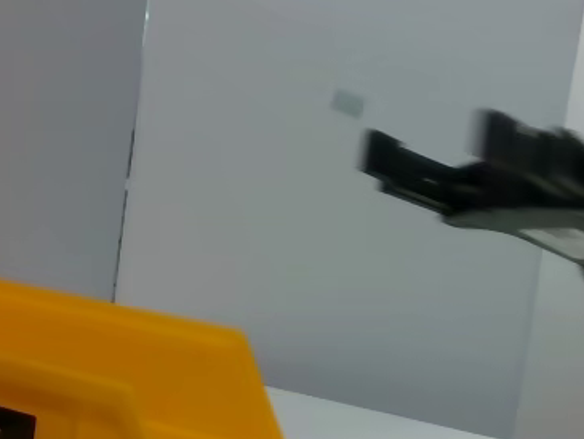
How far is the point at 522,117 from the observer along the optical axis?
3.009 ft

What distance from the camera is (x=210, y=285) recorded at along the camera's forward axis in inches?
36.92

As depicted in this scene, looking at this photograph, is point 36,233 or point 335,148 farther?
point 335,148

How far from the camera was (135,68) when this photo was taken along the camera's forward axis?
35.80 inches

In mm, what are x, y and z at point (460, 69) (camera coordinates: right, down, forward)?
(156, -139, 912)

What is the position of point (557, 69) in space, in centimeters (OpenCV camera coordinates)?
(24.5, -13.8, 91.3)

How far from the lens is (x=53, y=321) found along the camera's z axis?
1.837 feet

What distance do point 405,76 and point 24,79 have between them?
1.170 ft

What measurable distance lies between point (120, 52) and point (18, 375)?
506 millimetres

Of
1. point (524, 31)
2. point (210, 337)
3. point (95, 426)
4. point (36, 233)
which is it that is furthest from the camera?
point (524, 31)

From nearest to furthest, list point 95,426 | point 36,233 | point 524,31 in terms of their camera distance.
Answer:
point 95,426
point 36,233
point 524,31

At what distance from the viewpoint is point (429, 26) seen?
0.909m

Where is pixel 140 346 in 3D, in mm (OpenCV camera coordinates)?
(-85, 72, 545)

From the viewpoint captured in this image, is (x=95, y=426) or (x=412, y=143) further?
(x=412, y=143)

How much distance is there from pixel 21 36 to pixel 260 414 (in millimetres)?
359

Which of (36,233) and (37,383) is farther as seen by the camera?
(36,233)

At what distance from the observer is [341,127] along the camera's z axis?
91.9 cm

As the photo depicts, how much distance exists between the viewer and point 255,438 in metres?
0.532

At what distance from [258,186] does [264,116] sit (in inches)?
2.64

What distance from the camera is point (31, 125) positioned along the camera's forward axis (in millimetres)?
753

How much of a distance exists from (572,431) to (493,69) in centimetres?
195.9

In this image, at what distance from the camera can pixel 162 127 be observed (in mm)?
925

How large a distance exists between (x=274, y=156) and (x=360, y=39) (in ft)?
0.443
